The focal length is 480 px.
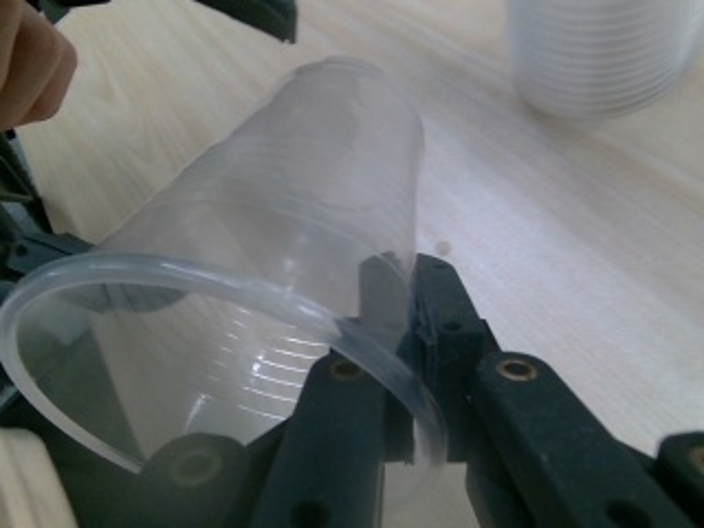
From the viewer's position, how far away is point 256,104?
0.857 ft

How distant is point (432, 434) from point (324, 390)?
23mm

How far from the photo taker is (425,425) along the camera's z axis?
79 millimetres

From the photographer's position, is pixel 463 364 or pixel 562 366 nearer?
pixel 463 364

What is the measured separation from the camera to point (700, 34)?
18.1 cm

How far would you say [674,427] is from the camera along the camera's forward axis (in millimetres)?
141

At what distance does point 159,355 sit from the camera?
138mm

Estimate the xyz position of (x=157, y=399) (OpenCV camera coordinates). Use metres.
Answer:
(-0.054, 0.038, 0.133)

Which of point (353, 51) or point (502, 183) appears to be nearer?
point (502, 183)

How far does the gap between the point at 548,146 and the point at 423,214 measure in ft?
0.19

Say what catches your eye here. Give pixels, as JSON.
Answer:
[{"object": "clear cup", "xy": [258, 289]}]

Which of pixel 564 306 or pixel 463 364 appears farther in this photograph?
pixel 564 306

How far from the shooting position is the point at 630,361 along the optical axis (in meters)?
0.15

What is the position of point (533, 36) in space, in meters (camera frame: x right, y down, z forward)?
(0.066, -0.083, 0.171)

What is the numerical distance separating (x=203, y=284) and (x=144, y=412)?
0.07m

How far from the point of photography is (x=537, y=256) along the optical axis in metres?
0.17

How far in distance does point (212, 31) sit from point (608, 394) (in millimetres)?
296

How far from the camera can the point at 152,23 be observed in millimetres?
331
